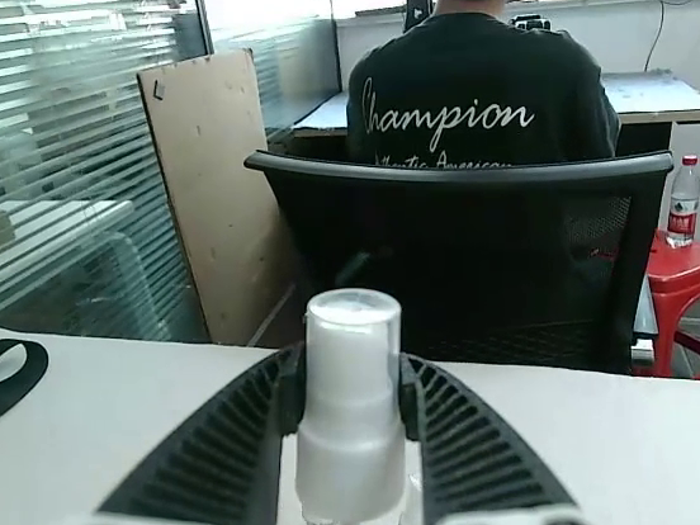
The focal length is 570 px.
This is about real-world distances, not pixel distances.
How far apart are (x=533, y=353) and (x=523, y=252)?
0.16 metres

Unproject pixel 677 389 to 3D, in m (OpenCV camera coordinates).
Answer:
(0.295, 0.115, 0.502)

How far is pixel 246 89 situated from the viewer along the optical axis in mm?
1364

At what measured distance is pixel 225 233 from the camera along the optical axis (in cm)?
133.7

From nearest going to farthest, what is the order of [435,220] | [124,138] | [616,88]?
[435,220] → [124,138] → [616,88]

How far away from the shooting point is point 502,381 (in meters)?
0.54

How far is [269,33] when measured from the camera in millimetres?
1534

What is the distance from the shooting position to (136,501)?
0.08 m

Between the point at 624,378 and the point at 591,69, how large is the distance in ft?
1.49

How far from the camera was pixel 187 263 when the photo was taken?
1.22 m

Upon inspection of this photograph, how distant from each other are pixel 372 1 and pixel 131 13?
1.07 m

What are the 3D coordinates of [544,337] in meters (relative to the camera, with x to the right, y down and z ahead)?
(0.255, 0.099, 0.738)

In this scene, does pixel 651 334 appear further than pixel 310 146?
No

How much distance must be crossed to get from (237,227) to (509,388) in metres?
0.97

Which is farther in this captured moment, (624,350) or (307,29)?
(307,29)

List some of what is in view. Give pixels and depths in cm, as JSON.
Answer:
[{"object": "chair", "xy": [467, 255], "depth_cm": 68.7}]

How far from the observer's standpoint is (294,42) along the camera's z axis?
1.68 m

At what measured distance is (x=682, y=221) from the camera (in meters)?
1.24
